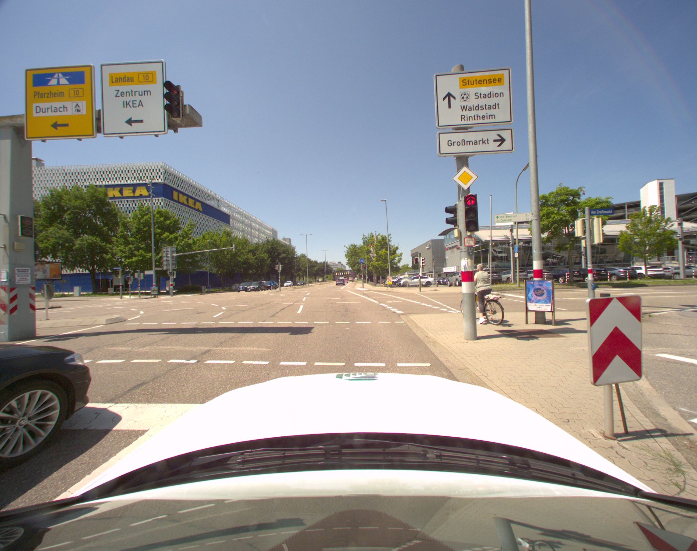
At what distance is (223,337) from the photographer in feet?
21.7

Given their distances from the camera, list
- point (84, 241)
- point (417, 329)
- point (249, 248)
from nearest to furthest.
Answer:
point (417, 329)
point (84, 241)
point (249, 248)

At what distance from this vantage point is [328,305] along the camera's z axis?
44.7 feet

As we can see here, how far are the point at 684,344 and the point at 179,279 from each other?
76.5 meters

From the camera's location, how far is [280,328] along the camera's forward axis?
299 inches

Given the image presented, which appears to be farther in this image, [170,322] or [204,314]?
[204,314]

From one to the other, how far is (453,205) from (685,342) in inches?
211

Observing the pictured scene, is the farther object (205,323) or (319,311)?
(319,311)

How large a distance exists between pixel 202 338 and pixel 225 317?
3806mm

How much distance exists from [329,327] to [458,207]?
4722mm

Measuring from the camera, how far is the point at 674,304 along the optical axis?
10.3m

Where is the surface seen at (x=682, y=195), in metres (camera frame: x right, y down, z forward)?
(97.98, -23.11, 77.71)

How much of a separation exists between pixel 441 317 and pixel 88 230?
60.4 m

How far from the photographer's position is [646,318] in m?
7.64

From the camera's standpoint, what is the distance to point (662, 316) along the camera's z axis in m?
7.87

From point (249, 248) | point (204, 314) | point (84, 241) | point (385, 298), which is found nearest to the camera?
point (204, 314)

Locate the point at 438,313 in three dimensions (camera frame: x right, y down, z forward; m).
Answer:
(3.15, 1.47, 9.71)

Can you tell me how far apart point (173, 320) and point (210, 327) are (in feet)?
9.89

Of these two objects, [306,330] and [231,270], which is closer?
[306,330]

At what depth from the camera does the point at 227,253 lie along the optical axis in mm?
53511

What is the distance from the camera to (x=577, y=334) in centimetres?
617

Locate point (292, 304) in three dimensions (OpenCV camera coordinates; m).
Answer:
(-3.35, 1.67, 14.48)

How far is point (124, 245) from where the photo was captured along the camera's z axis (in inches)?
1685
